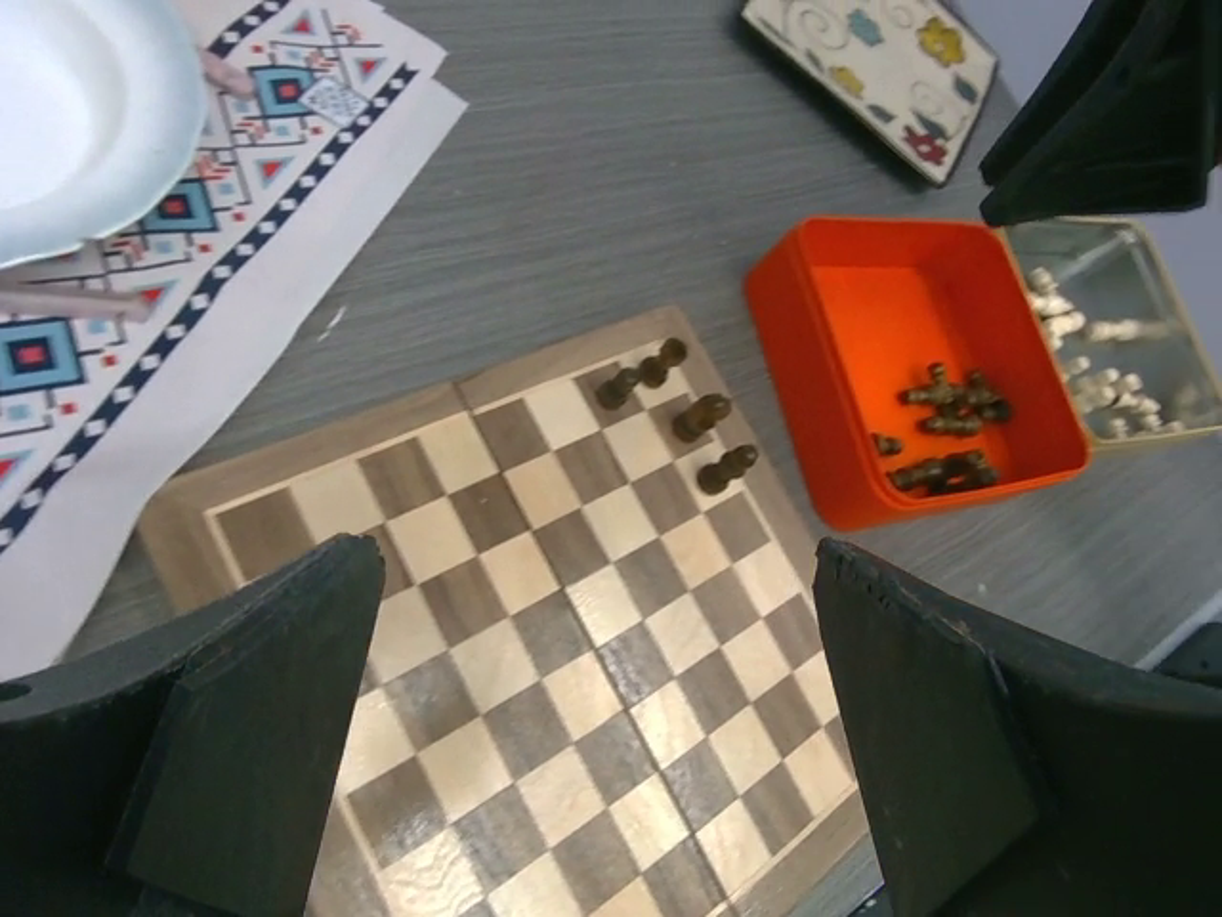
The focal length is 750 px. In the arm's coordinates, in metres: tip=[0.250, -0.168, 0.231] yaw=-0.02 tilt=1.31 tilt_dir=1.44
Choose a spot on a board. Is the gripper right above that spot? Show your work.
Board: pixel (554, 631)
Where the gripper would land: (426, 675)
Gap right in the picture ≈ 0.055 m
Gap up in the picture ≈ 0.022 m
Picture right, in the arm's axes = (cos(yaw), sin(yaw)) = (cos(-0.02), sin(-0.02)) = (1.000, -0.020)
Picture up, in the arm's axes = (-sin(yaw), cos(yaw)) = (0.020, 1.000)
Move = gap right * picture right + gap up * picture up = 0.055 * (1.000, -0.020) + 0.022 * (0.020, 1.000) = (0.055, 0.021) m
New position = tip + move = (0.250, -0.168) + (0.055, 0.021) = (0.305, -0.147) m
Distance to move = sqrt(0.055^2 + 0.021^2) = 0.059 m
Lined up (within 0.02 m)? 0.059 >= 0.02, so no
